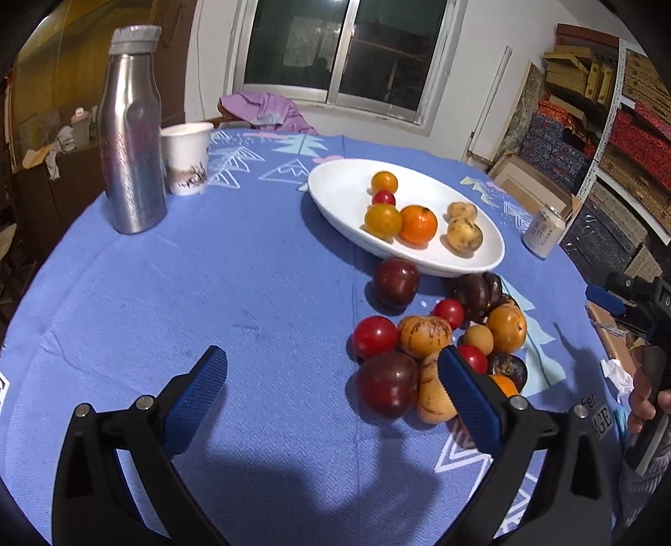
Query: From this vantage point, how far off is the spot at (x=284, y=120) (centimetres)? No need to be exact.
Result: 91 centimetres
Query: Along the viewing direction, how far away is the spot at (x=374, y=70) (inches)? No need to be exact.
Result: 43 inches
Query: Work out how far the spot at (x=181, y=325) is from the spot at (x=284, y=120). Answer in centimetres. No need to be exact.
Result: 101 centimetres
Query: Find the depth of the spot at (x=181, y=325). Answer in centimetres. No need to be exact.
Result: 16 centimetres
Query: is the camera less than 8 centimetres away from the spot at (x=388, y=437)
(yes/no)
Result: no
